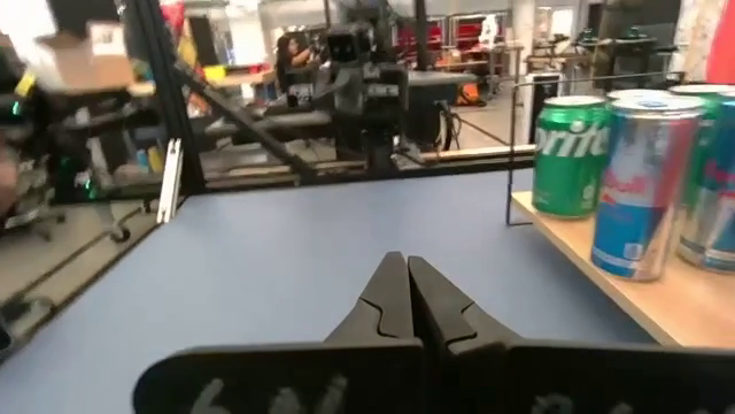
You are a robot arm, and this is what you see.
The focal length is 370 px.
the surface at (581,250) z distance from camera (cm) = 34
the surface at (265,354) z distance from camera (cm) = 4
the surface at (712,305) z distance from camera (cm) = 25
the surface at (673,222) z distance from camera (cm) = 28
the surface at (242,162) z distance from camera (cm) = 73
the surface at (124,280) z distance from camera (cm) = 43
